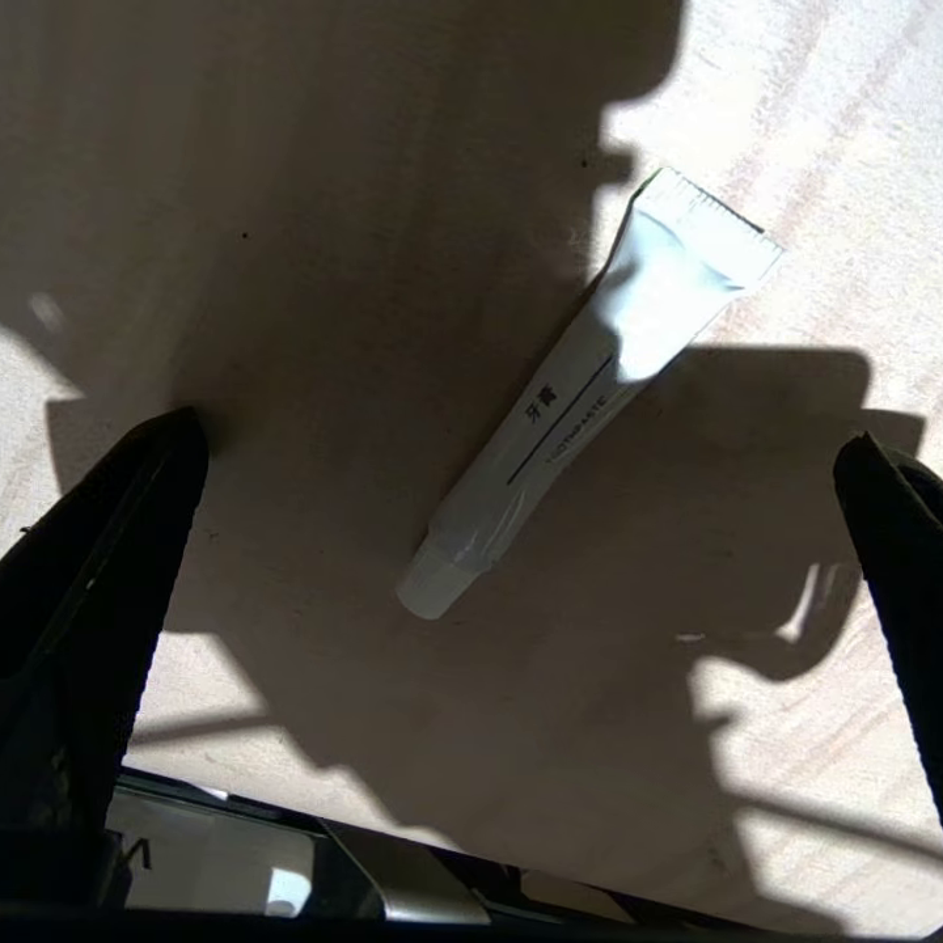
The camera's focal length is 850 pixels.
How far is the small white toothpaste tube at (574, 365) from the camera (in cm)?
11.7
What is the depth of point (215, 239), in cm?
10.6
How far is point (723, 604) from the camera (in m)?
0.140
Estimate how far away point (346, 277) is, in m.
0.109
